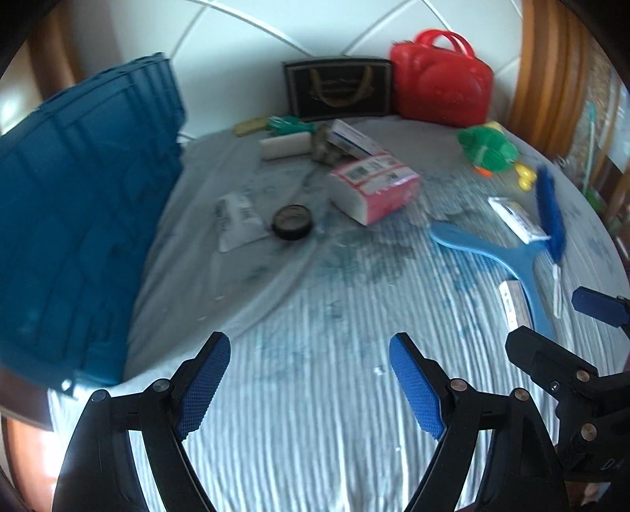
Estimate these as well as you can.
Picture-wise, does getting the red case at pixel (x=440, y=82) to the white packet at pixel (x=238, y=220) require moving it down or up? down
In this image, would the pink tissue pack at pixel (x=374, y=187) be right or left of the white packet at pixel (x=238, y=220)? right
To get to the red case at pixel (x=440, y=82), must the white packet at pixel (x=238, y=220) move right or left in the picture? right
